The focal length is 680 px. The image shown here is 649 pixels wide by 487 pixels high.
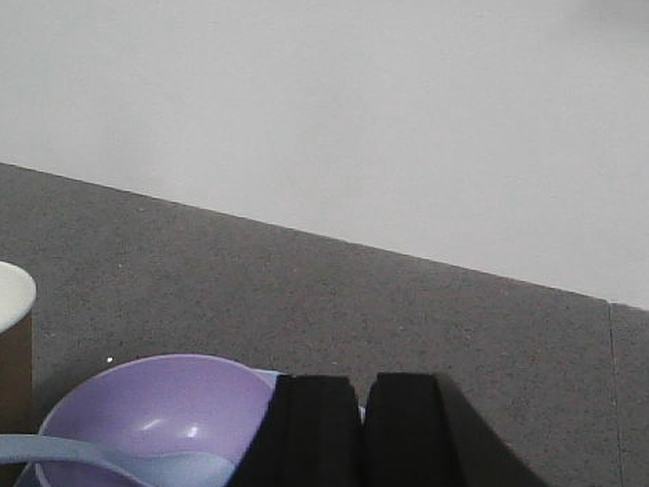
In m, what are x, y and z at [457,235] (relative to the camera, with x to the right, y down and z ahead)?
(0.136, -0.008, 0.694)

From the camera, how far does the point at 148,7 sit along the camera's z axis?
715 mm

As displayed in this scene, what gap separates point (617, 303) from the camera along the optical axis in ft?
2.18

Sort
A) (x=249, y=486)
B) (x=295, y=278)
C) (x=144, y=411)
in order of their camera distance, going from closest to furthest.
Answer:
(x=249, y=486)
(x=144, y=411)
(x=295, y=278)

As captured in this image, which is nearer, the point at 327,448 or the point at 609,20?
the point at 327,448

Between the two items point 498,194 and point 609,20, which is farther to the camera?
point 498,194

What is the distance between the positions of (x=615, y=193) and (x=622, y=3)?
16.7cm

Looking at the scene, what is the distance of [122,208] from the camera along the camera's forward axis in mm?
770

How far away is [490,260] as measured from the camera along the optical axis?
693 mm

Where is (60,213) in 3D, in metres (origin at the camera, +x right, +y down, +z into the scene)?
(-0.278, -0.031, 0.748)

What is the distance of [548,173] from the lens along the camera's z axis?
2.096ft

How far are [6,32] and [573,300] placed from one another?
672 millimetres

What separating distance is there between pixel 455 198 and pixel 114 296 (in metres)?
0.33

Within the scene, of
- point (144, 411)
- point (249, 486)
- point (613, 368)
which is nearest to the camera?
point (249, 486)

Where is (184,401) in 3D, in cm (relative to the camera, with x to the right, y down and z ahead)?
(-8.7, 9.9, 43.6)

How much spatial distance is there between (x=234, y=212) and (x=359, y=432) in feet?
2.26

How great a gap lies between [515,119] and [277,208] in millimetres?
271

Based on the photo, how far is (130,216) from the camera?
0.75 m

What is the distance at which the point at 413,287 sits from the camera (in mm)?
660

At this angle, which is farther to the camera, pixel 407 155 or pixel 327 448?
pixel 407 155

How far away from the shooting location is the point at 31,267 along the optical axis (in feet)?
2.10

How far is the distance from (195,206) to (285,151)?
0.14m

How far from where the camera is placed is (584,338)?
0.60 metres
